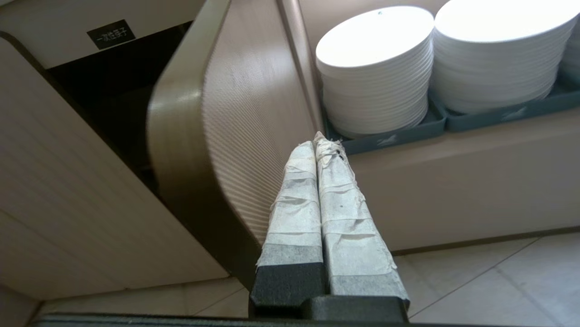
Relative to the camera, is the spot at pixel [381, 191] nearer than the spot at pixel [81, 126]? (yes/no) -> No
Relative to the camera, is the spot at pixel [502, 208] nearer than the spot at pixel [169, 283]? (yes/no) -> Yes
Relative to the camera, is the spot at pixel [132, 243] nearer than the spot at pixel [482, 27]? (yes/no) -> No
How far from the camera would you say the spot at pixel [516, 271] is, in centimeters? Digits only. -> 79.7
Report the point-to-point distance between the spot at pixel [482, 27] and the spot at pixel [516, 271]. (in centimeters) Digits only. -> 65.8
